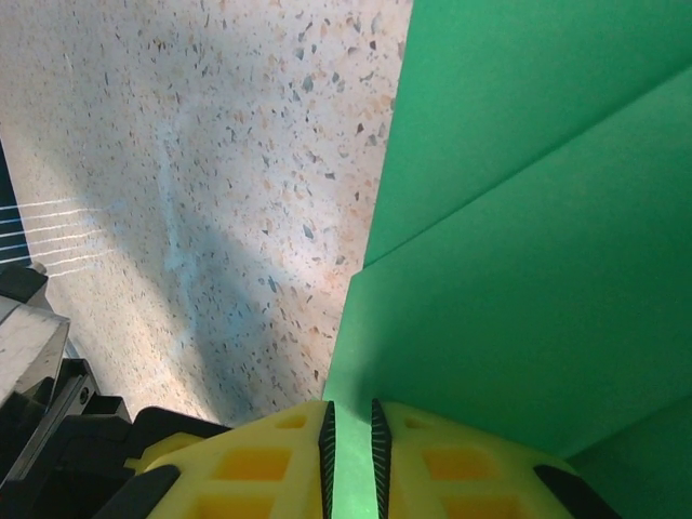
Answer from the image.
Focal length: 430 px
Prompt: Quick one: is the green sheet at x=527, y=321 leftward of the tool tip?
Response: No

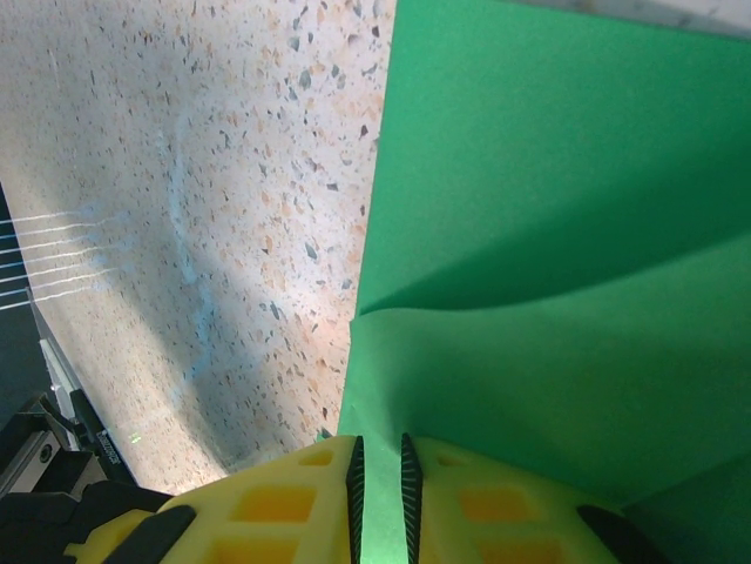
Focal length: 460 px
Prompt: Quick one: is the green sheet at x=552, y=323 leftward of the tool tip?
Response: No

